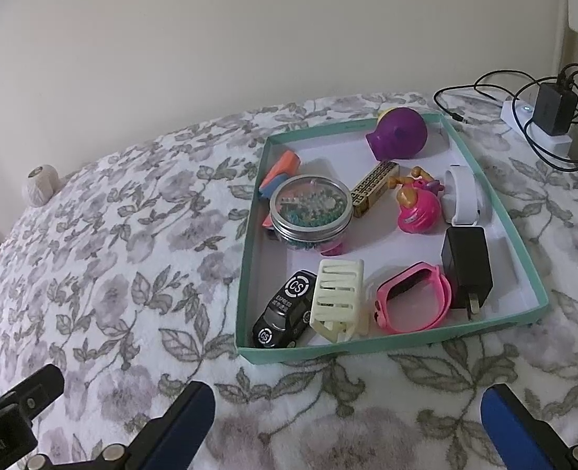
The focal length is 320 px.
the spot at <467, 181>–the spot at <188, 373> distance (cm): 28.2
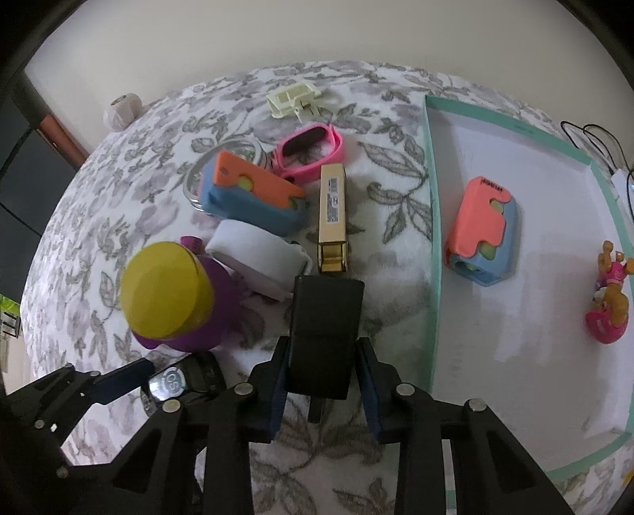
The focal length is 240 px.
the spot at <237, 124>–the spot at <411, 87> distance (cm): 21.2
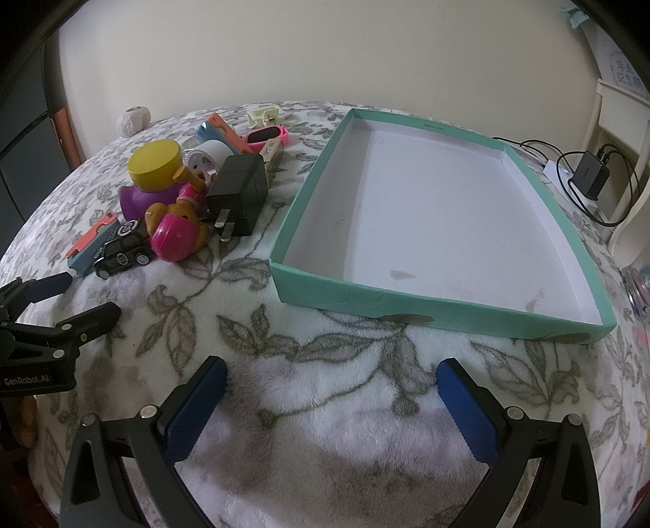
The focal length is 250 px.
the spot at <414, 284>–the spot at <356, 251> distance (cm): 4.0
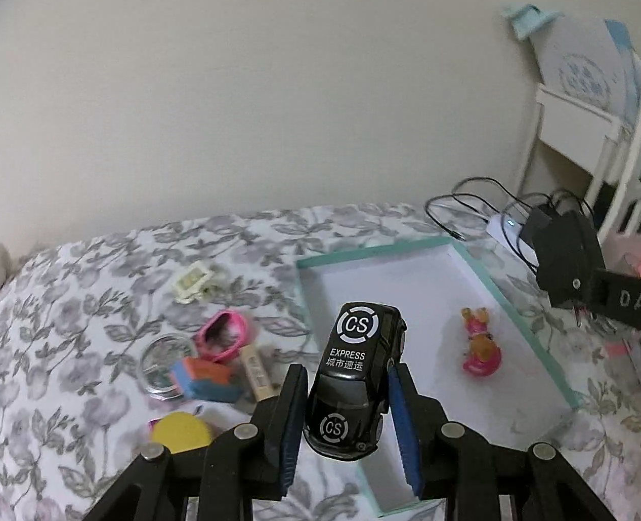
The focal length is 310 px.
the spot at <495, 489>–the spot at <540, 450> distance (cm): 2.1
